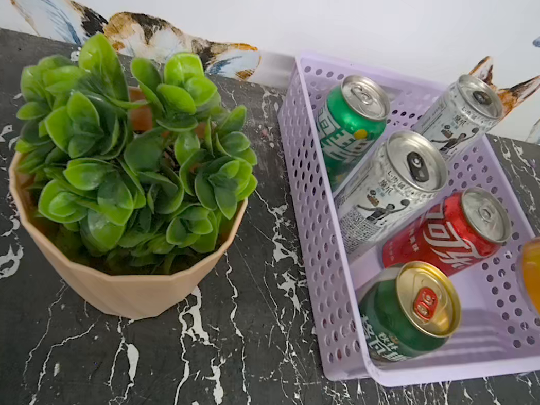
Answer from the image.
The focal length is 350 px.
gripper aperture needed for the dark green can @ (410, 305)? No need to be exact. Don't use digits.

Seven centimetres.

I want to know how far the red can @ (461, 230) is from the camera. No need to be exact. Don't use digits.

Thirty-one centimetres.

